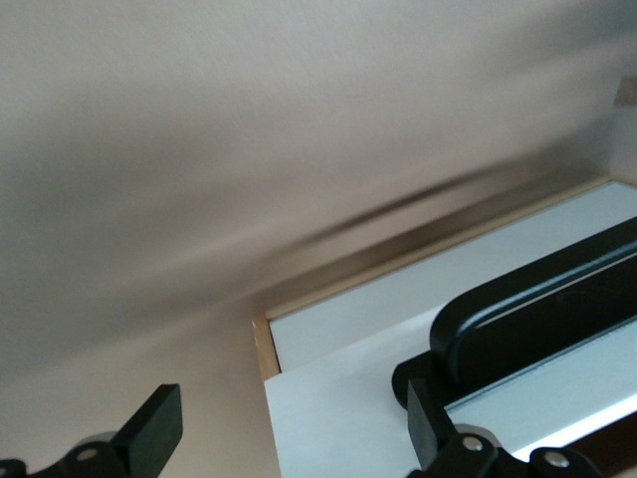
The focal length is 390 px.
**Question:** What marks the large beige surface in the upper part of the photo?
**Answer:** It has soft, blurry shadows streaked across it.

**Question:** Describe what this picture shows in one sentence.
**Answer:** A close, tilted view shows black gripper fingers near a white surface with a long black handle and a thin wood-coloured edge, beside a plain beige surface with shadows on it.

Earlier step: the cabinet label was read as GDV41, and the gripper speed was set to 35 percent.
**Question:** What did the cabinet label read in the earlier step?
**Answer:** The cabinet label read GDV41.

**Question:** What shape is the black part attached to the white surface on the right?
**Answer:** A long bar with rounded corners

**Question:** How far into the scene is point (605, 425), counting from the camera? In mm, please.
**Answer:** 162 millimetres from the camera.

